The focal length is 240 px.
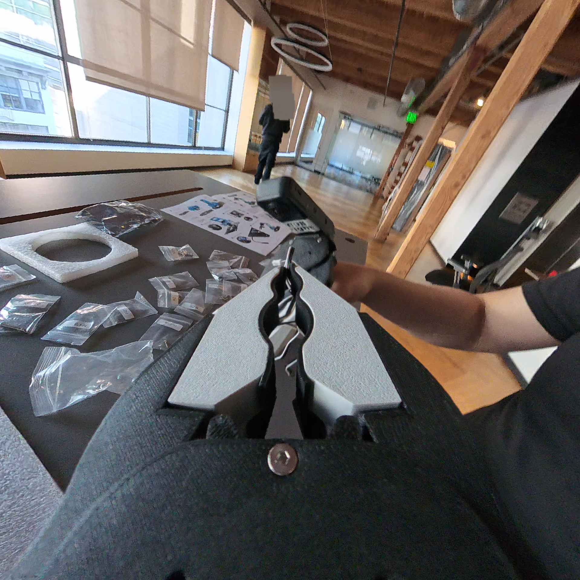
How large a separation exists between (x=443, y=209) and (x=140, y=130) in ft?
15.096

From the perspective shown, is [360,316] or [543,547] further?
[543,547]

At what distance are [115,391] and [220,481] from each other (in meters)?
0.238

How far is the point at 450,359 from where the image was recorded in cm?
227.6

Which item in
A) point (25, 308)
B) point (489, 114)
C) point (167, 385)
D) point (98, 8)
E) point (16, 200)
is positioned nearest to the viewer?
point (167, 385)

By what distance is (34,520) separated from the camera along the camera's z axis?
0.154 m

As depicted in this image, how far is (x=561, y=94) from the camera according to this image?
138.66 inches

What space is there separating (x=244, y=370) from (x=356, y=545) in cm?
4.5

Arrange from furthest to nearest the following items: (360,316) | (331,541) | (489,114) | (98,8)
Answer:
1. (98,8)
2. (489,114)
3. (360,316)
4. (331,541)

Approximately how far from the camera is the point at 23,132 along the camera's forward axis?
2.697m

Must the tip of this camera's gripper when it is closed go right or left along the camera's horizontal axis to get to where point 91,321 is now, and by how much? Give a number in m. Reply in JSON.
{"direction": "left", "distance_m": 0.228}

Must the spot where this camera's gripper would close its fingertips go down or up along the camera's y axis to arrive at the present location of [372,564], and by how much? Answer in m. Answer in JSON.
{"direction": "down", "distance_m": 0.057}

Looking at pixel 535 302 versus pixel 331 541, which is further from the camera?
pixel 535 302

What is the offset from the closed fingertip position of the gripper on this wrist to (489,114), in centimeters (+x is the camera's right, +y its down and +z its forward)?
(160.7, -139.8, 180.7)

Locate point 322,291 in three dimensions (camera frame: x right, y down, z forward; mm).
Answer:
(15, 1, 109)

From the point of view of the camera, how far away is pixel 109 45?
294.0 centimetres

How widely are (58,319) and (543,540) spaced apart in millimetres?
526

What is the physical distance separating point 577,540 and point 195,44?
5.948 metres

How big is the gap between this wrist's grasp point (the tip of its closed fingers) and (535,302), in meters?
0.384

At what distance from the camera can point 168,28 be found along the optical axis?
3487mm

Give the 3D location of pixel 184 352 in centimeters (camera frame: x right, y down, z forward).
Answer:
(-3.5, 2.1, 8.0)

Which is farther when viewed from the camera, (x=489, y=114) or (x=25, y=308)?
(x=489, y=114)

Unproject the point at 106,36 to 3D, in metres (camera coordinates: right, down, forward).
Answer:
(-2.171, -3.000, 2.878)

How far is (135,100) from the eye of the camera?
366.0 centimetres

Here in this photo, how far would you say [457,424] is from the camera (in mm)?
60

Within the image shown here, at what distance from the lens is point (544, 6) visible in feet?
5.485

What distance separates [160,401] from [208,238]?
522 mm
